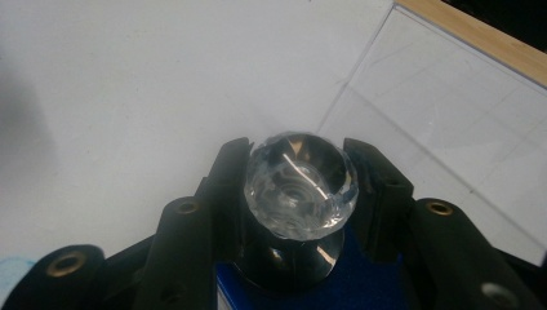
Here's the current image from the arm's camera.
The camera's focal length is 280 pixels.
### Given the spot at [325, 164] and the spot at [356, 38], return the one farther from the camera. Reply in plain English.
The spot at [356, 38] is the farther one.

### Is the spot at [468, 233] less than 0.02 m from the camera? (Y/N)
N

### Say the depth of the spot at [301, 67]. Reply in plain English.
Around 0.234 m.

